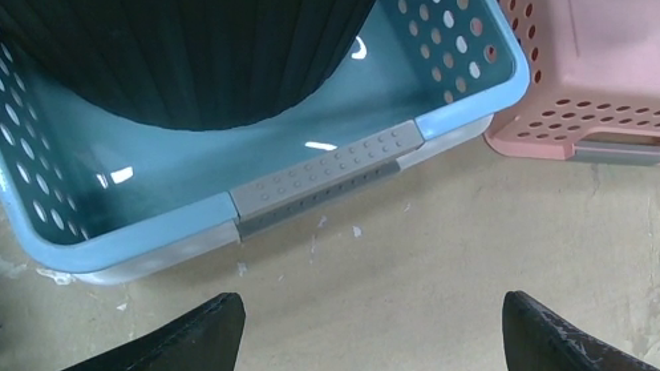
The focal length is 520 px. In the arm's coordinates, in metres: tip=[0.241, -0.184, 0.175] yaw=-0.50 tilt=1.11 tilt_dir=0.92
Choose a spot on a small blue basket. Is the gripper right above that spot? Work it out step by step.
Small blue basket: at (110, 198)
Where the gripper would land: (303, 330)
Error right in the image ≈ -0.101 m
Error up in the image ≈ 0.060 m
Image right, in the arm's axes = (cos(yaw), sin(yaw)) = (cos(-0.50), sin(-0.50)) = (0.878, -0.479)
Image up, in the arm's axes = (-sin(yaw), cos(yaw)) = (0.479, 0.878)
Move = error right × image right + error up × image up = -0.101 × (0.878, -0.479) + 0.060 × (0.479, 0.878) = (-0.060, 0.101) m
Goal = tip + move = (0.241, -0.184) + (-0.060, 0.101) = (0.181, -0.083) m
Length of the move = √((-0.060)² + 0.101²) = 0.117 m
Lined up (within 0.02 m)? 0.117 ≥ 0.02, so no
